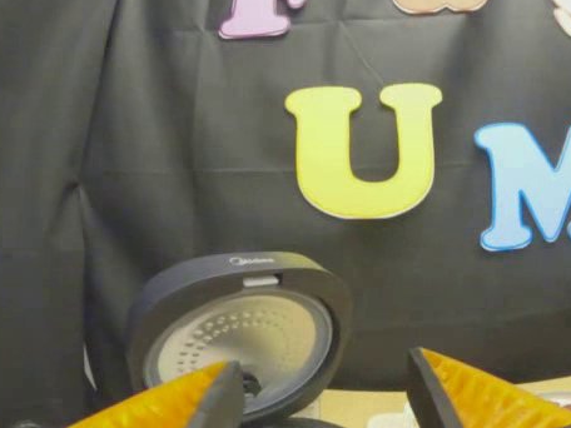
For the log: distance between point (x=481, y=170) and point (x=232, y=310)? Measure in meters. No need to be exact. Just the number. 0.71
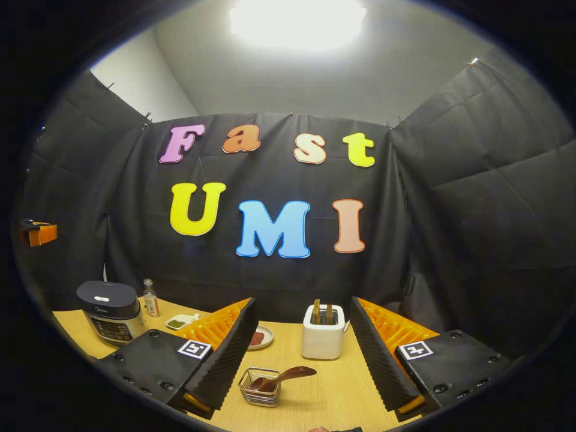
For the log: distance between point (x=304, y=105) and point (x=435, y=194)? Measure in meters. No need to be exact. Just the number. 2.79
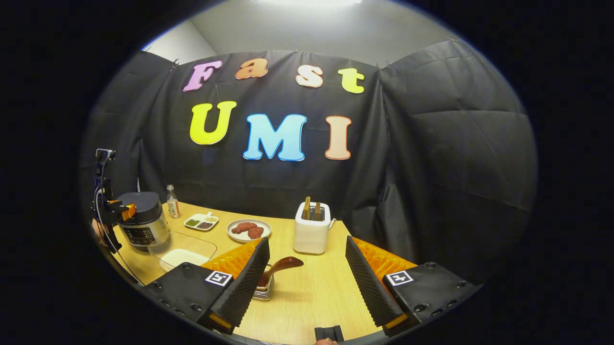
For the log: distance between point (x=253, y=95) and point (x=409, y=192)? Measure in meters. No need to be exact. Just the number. 1.18
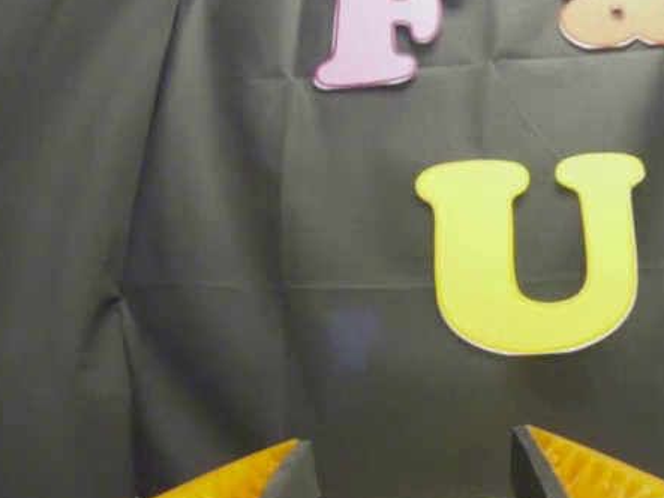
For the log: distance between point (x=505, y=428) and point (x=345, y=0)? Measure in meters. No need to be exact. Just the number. 0.97
